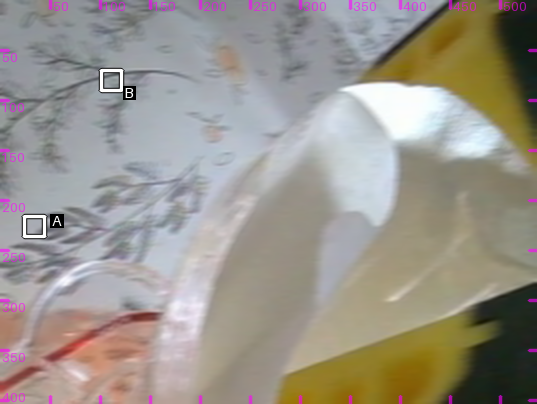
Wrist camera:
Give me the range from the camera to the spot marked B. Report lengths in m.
~0.31 m
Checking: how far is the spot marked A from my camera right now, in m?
~0.26 m
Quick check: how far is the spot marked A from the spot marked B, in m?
~0.08 m
